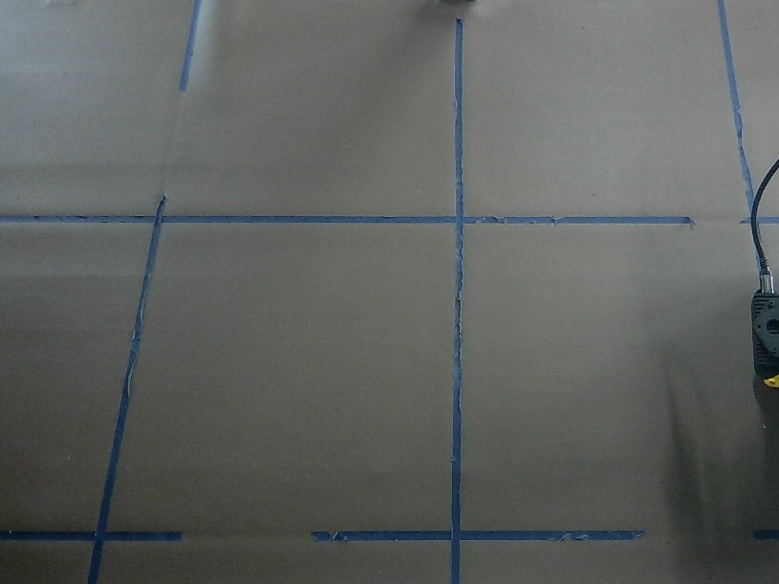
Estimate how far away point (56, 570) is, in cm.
73.6
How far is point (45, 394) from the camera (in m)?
0.809
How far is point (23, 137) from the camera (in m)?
0.936
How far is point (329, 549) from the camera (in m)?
0.753
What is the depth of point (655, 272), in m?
0.875
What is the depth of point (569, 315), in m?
0.856
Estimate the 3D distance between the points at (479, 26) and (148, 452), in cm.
75.0
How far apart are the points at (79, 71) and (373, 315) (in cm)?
58.6
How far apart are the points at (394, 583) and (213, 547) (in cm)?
20.8
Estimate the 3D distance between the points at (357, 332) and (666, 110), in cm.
54.4
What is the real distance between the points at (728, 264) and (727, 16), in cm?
41.7
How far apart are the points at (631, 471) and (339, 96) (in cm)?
65.4
